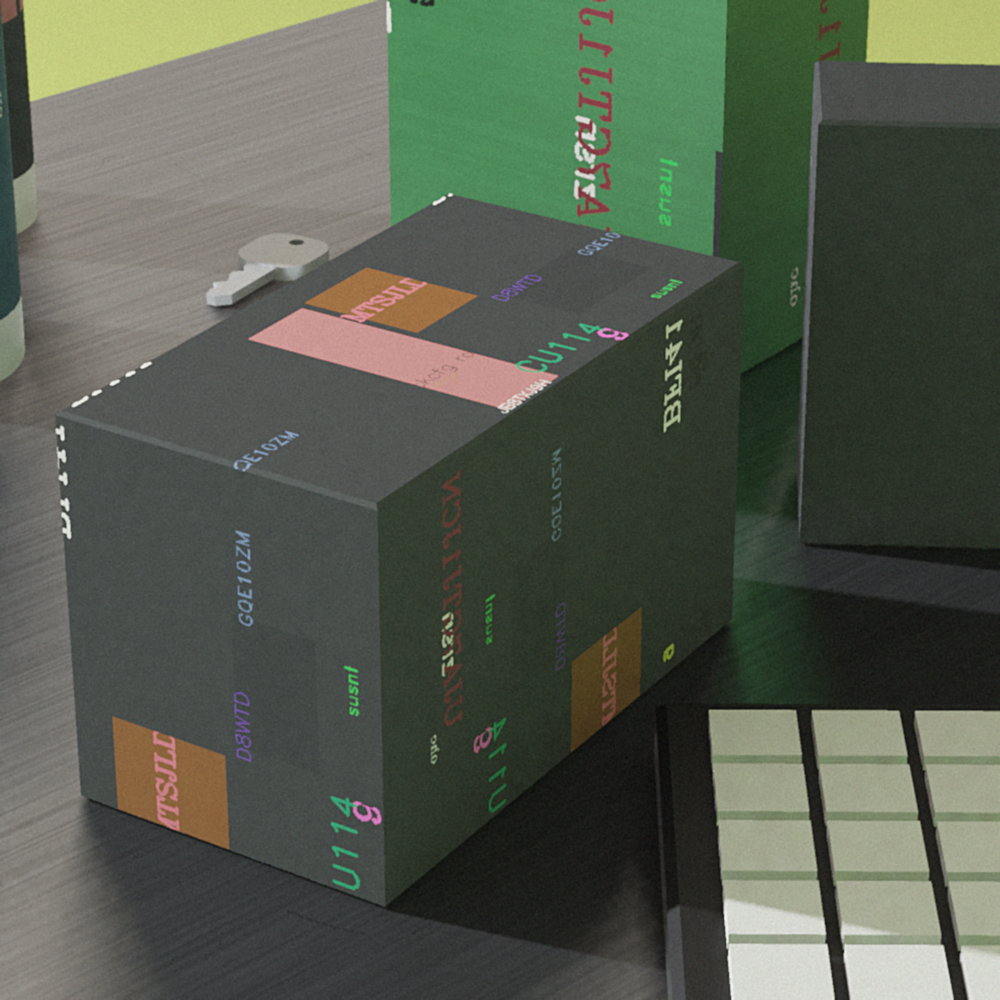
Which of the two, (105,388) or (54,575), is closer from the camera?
(105,388)

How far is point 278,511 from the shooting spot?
56.1 centimetres

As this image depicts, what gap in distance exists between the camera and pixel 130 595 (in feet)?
1.931

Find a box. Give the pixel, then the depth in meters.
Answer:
[400,536], 0.557 meters

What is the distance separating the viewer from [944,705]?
0.619 meters

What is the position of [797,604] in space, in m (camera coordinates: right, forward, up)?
(0.061, 0.684, -0.022)

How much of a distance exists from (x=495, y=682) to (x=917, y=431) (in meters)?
0.139

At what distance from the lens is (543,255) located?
2.114 feet

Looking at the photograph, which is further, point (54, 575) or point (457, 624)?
point (54, 575)

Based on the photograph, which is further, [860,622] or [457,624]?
[860,622]

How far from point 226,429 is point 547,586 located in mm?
70

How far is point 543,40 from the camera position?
772 millimetres

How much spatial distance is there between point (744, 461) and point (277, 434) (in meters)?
0.195

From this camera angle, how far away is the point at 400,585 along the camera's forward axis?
561mm

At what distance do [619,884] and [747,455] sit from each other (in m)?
0.178

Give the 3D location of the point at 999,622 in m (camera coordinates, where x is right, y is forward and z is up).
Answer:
(0.102, 0.677, -0.025)

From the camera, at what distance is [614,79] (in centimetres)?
76.3

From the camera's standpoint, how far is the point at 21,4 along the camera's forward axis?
2.784ft
